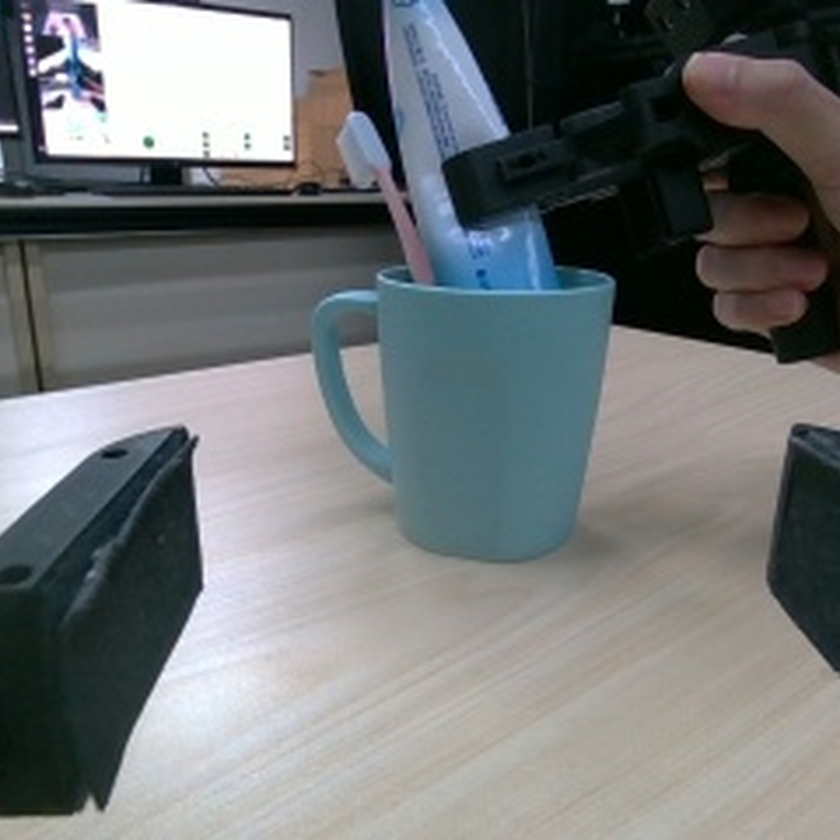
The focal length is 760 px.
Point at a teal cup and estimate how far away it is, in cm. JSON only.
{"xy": [488, 355], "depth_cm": 25.2}
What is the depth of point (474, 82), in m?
0.270
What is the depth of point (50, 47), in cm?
153.0
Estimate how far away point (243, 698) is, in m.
0.208
